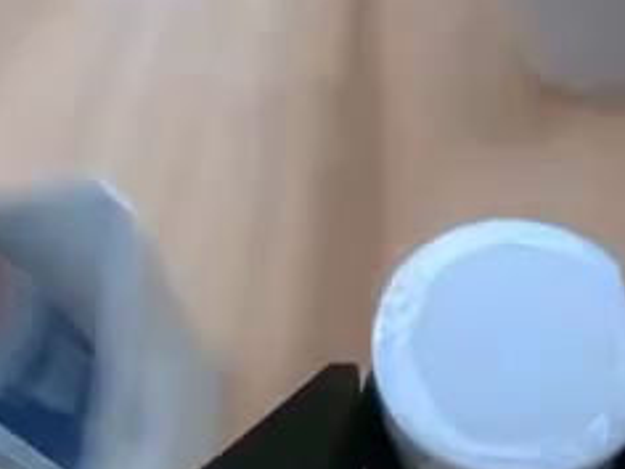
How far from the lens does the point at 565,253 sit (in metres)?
0.085

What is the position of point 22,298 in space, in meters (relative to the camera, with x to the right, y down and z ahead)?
(-0.077, 0.017, 0.240)

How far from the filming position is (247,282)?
0.318 m

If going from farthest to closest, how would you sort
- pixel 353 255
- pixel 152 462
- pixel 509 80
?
1. pixel 509 80
2. pixel 353 255
3. pixel 152 462

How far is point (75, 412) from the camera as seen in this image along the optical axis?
0.260 metres

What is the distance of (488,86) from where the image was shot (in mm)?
341

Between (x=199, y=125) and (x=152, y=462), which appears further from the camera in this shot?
(x=199, y=125)

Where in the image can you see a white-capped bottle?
(504, 385)

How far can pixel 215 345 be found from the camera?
30.5 cm

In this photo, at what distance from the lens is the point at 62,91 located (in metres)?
0.420

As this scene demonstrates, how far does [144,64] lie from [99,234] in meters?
0.180

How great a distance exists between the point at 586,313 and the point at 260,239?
25.1 cm

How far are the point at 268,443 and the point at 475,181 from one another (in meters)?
0.244

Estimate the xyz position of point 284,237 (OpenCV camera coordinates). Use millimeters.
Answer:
(-9, 1, 326)

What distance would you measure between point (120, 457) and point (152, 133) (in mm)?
202

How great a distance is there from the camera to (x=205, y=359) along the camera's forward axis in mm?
287

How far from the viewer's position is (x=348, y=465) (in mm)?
88

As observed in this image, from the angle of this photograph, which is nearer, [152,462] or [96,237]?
[152,462]
